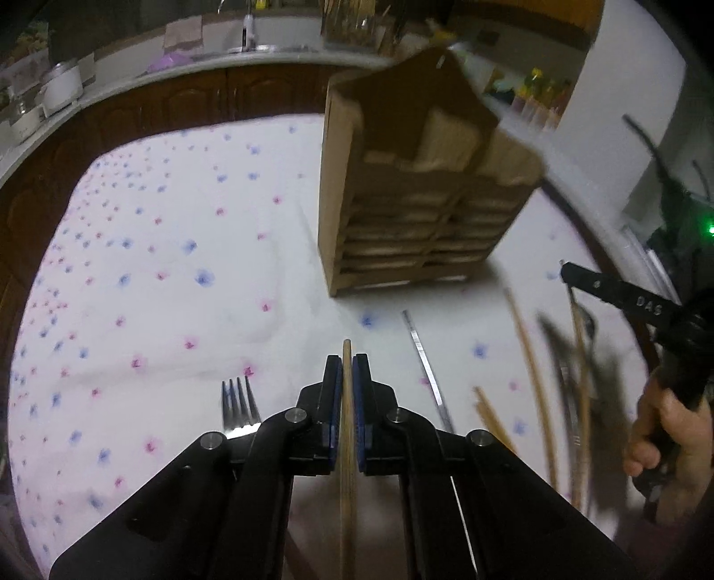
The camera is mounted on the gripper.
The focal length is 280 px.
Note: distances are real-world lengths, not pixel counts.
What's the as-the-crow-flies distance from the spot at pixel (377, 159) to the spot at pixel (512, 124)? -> roughly 0.732 m
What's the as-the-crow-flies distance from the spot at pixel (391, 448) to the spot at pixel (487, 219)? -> roughly 0.171 m
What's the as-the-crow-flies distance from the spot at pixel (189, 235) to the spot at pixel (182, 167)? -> roughly 0.142 m
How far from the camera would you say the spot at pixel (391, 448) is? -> That's 0.066 m.
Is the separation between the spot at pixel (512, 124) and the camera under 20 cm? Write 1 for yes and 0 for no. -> 0
